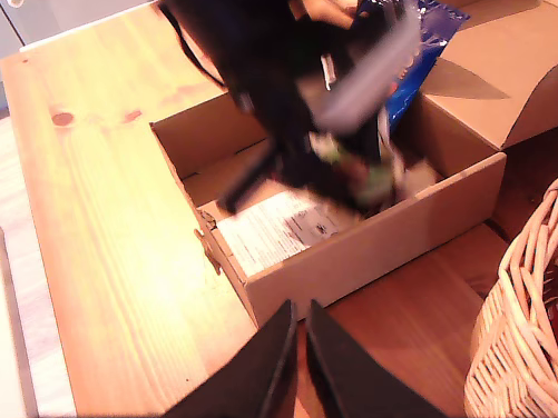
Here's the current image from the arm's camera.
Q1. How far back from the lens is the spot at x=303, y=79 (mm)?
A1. 266 millimeters

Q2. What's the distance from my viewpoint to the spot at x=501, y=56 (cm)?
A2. 42.8 centimeters

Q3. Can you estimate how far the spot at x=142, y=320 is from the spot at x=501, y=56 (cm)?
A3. 36.6 centimeters

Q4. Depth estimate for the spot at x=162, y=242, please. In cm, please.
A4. 43.3 centimeters

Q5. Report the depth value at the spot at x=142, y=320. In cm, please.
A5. 38.2 centimeters

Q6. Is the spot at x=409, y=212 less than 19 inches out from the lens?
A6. yes

